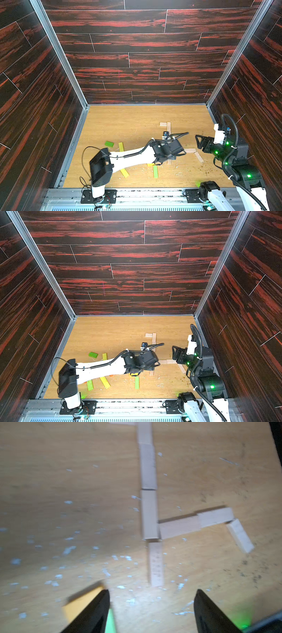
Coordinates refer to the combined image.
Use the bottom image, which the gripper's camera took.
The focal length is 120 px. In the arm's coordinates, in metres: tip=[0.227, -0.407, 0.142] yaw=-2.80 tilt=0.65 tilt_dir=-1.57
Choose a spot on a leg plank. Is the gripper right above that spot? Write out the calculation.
Leg plank: pixel (156, 566)
Going straight down, the gripper lands at: (131, 567)
Error right in the picture ≈ 0.042 m
Error up in the picture ≈ 0.003 m
Picture right, in the arm's axes = (cos(yaw), sin(yaw)) = (cos(-2.80), sin(-2.80)) = (-0.942, -0.335)
Picture up, in the arm's axes = (-sin(yaw), cos(yaw)) = (0.335, -0.942)
Move = error right * picture right + error up * picture up = 0.042 * (-0.942, -0.335) + 0.003 * (0.335, -0.942) = (-0.039, -0.017) m
Goal = tip + move = (0.227, -0.407) + (-0.039, -0.017) = (0.188, -0.424) m
Distance to move = sqrt((-0.039)^2 + (-0.017)^2) = 0.043 m
Lined up (within 0.02 m)? 0.043 >= 0.02, so no
